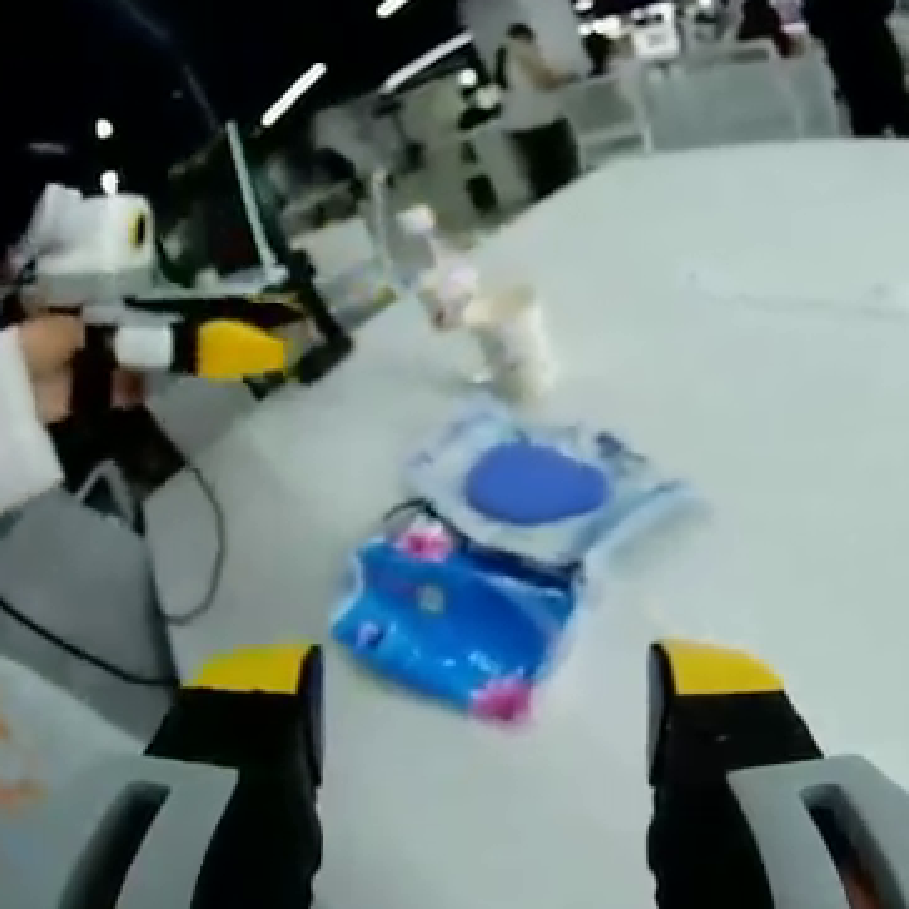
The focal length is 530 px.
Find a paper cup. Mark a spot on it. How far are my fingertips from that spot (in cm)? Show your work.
Where the fingertips would meet: pixel (513, 626), depth ≈ 12.8 cm
Paper cup: pixel (507, 324), depth ≈ 41.7 cm
Ahead = object depth - fingertip depth = 41.7 - 12.8 = 28.9 cm
Right of the fingertips ≈ 1.8 cm
Down from the fingertips ≈ -12.4 cm
Distance = sqrt(ahead^2 + right^2 + down^2) = sqrt(28.9^2 + 1.8^2 + (-12.4)^2) = 31.5 cm
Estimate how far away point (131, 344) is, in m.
0.241
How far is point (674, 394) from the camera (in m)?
0.378
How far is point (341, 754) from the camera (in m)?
0.247
